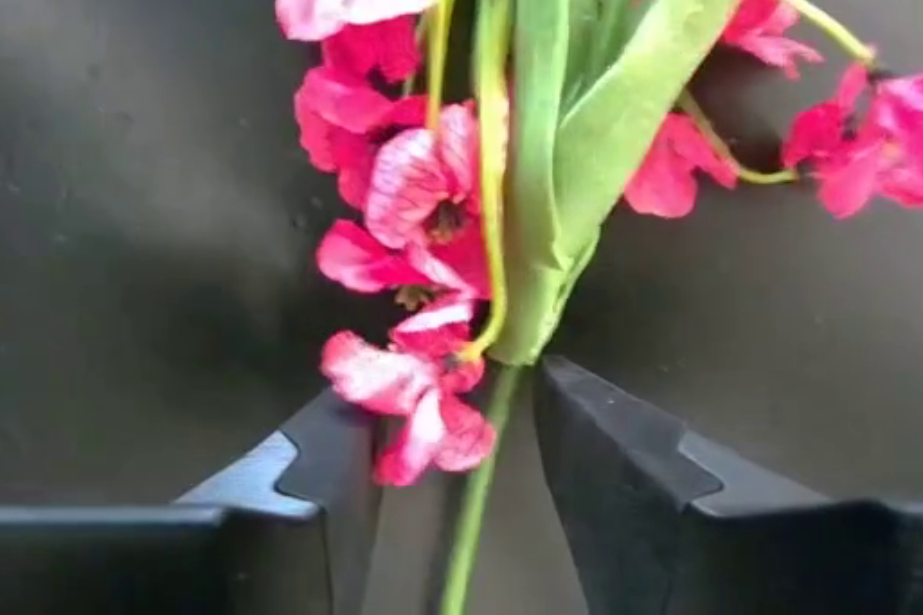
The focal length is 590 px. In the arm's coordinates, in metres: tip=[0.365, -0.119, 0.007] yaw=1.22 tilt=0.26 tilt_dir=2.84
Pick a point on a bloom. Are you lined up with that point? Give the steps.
Bloom: at (661, 191)
Going straight down, the gripper lands at: (475, 388)
Offset right in the picture ≈ 0.036 m
Offset up in the picture ≈ 0.038 m
Picture right, in the arm's axes = (cos(yaw), sin(yaw)) = (cos(1.22), sin(1.22)) = (0.344, 0.939)
Picture up, in the arm's axes = (-sin(yaw), cos(yaw)) = (-0.939, 0.344)
Move = offset right × picture right + offset up × picture up = 0.036 × (0.344, 0.939) + 0.038 × (-0.939, 0.344) = (-0.023, 0.047) m
New position = tip + move = (0.365, -0.119) + (-0.023, 0.047) = (0.342, -0.072) m
Distance to move = √((-0.023)² + 0.047²) = 0.052 m
Lined up (within 0.02 m)? 0.052 ≥ 0.02, so no
